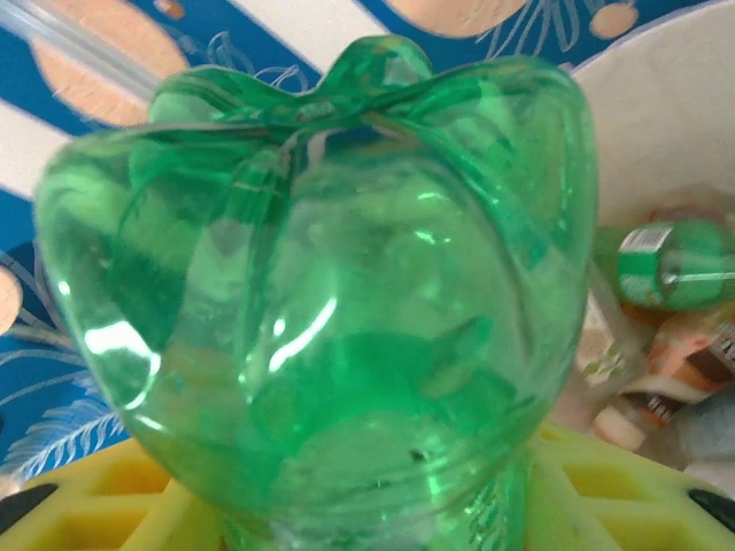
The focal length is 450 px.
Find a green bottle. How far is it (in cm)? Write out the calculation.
Pixel: (659, 264)
Endpoints: (664, 222), (664, 308)
Apparent span = 308 − 222 = 86 px
True span ≈ 5.8 cm
Distance = focal length × true span ÷ apparent span = 450 × 5.8 ÷ 86 = 30.3 cm
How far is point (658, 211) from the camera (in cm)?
37.6
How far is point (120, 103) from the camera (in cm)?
69.7
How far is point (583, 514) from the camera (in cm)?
5.7
